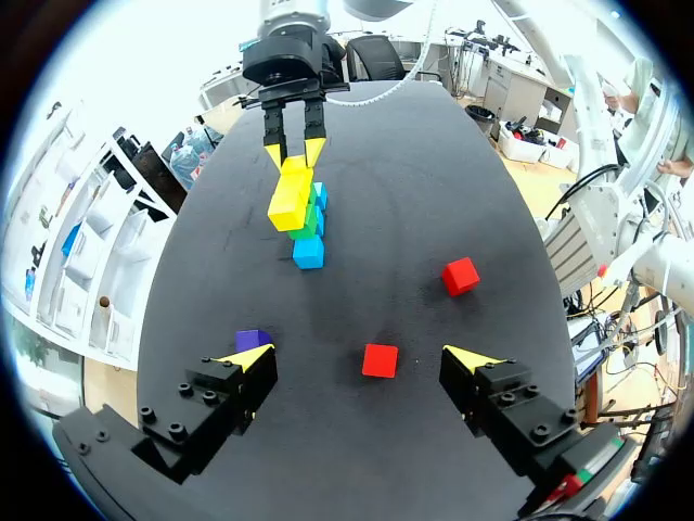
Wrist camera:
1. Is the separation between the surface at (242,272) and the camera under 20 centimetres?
no
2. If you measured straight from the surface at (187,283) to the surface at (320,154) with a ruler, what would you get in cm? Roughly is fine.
33
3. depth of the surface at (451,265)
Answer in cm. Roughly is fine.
23
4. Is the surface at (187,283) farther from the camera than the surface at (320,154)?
no
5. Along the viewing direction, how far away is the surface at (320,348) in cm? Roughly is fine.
24
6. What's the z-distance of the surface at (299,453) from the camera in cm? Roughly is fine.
18
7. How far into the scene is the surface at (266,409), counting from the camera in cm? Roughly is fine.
21
